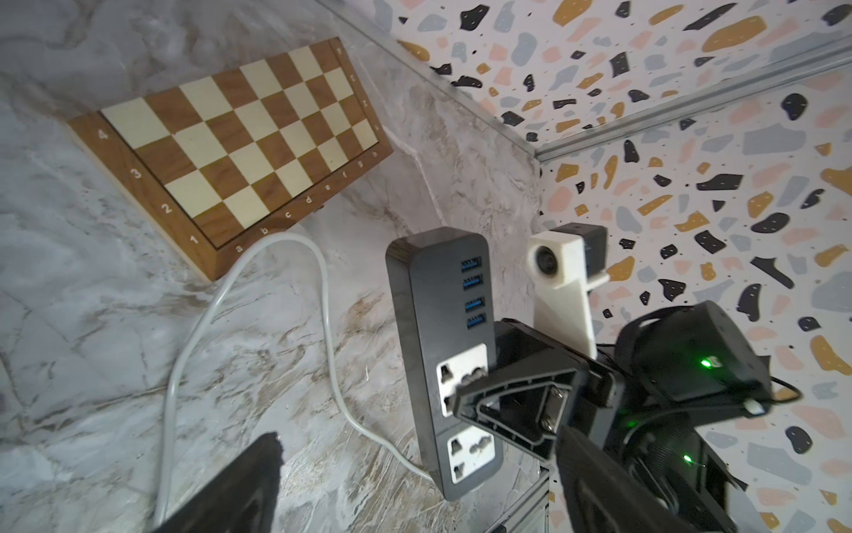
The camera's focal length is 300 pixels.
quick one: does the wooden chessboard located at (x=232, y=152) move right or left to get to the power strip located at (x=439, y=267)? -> right
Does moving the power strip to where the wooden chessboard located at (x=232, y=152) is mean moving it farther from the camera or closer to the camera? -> farther
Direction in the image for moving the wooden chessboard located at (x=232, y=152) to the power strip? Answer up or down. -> down
